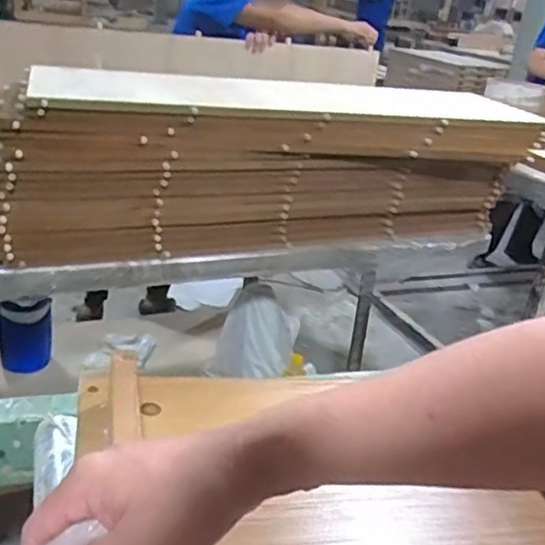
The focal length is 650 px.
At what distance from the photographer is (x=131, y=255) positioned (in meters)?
1.222

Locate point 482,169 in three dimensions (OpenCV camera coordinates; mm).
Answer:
(480, -234, 1489)

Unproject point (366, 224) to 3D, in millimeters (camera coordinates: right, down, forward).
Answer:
(208, -108, 1441)

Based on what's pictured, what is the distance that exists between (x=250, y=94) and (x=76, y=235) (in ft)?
1.833

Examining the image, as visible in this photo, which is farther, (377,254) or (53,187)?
(377,254)

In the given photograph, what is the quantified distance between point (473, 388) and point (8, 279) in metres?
1.004

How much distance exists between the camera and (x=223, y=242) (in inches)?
51.03

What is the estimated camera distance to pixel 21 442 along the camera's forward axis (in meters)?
0.760

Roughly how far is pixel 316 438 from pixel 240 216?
101.3 centimetres

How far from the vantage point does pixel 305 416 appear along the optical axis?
302 millimetres

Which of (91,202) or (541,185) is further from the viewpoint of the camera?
(541,185)

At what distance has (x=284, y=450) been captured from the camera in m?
0.298

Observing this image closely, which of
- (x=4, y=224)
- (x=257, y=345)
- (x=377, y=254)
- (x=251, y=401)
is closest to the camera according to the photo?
(x=251, y=401)

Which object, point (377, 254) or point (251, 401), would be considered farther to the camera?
point (377, 254)

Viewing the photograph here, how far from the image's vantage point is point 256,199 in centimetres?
129.2

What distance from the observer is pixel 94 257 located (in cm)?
118.6

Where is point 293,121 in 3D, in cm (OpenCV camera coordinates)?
(3.9, -29.2, 124.9)

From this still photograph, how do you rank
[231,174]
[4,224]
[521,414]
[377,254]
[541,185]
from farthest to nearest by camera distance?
[541,185]
[377,254]
[231,174]
[4,224]
[521,414]

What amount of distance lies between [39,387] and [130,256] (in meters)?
0.714

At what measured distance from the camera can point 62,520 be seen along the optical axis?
30.2 centimetres

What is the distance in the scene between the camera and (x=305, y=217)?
1358 millimetres

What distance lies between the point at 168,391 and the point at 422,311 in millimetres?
2271

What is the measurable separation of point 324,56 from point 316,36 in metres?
0.094
